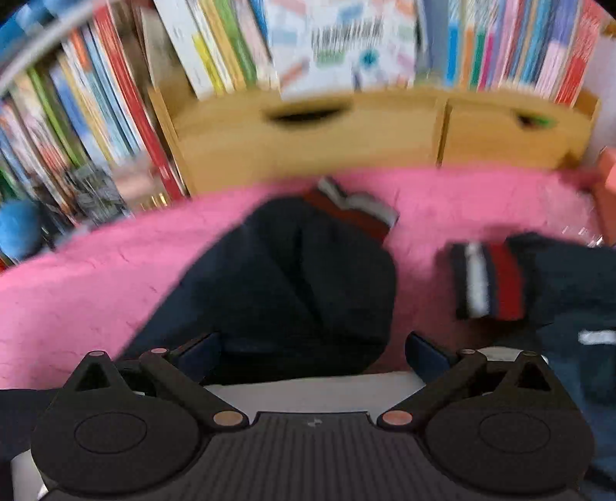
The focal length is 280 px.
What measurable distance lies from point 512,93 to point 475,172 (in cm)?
10.5

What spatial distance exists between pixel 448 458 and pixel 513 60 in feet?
1.216

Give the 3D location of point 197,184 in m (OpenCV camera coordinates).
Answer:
(-0.112, -0.077, 0.256)

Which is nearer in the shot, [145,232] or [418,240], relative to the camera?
[418,240]

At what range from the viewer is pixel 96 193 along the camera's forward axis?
0.263 m

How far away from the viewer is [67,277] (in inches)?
7.93

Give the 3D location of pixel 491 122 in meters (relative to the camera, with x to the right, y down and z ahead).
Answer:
(0.179, -0.144, 0.227)

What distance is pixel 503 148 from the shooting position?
24.9cm

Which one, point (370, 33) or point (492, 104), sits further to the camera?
point (492, 104)

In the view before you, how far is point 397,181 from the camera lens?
0.228 metres

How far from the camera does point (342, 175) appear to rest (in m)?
0.240

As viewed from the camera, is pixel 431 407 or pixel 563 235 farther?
pixel 563 235

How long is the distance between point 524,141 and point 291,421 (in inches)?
13.63

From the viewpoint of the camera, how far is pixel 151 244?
0.212m

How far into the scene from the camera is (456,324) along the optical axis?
150 mm

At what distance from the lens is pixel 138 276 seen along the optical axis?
0.193 metres

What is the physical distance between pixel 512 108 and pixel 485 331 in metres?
0.234

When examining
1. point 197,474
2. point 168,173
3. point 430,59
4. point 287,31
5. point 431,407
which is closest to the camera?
point 197,474

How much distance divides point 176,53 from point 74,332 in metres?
0.257

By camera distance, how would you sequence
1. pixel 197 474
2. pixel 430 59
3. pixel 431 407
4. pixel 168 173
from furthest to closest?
pixel 168 173, pixel 430 59, pixel 431 407, pixel 197 474

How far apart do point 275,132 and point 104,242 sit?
0.624 ft

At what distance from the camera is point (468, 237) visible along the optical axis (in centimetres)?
18.8

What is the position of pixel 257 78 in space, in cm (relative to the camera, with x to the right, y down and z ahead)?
(-4.9, -16.1, 21.2)
